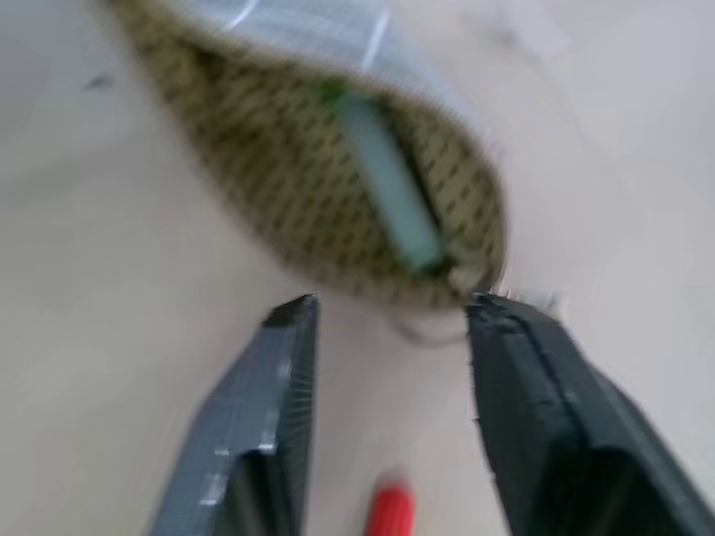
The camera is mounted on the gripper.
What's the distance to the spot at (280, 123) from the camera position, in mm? 192 mm
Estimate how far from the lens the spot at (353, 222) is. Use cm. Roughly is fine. 20 cm
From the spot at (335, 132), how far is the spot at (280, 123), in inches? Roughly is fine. 1 in
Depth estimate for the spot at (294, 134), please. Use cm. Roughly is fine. 19 cm
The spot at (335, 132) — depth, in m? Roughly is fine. 0.20 m
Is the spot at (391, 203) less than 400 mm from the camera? yes
